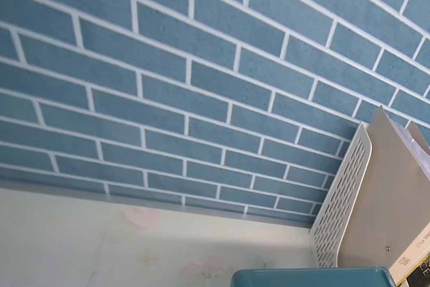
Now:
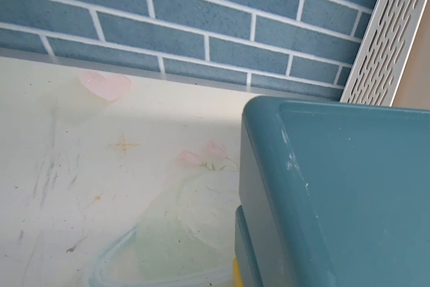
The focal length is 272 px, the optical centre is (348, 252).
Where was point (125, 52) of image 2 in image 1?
[160, 193]
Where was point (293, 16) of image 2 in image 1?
[281, 177]
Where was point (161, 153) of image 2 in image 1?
[172, 265]
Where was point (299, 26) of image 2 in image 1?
[285, 181]
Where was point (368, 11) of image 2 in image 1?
[332, 175]
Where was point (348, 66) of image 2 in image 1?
[319, 203]
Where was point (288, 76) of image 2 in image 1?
[275, 208]
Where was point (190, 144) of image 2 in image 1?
[195, 258]
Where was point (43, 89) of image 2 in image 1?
[100, 219]
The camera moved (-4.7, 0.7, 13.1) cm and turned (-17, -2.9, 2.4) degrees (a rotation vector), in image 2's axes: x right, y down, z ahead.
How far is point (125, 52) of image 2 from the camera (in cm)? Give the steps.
In image 1: (160, 193)
Lens distortion: small, but non-square pixels can throw off triangulation
Depth ≈ 38.2 cm
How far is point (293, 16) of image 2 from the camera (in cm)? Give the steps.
In image 1: (281, 177)
Lens distortion: small, but non-square pixels can throw off triangulation
Depth ≈ 40.0 cm
